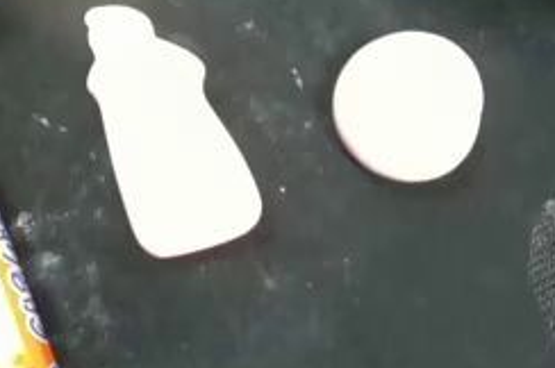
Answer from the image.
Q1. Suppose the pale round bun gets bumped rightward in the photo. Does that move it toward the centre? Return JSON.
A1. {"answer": "no"}

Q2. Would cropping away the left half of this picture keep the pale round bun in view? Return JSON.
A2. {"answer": "yes"}

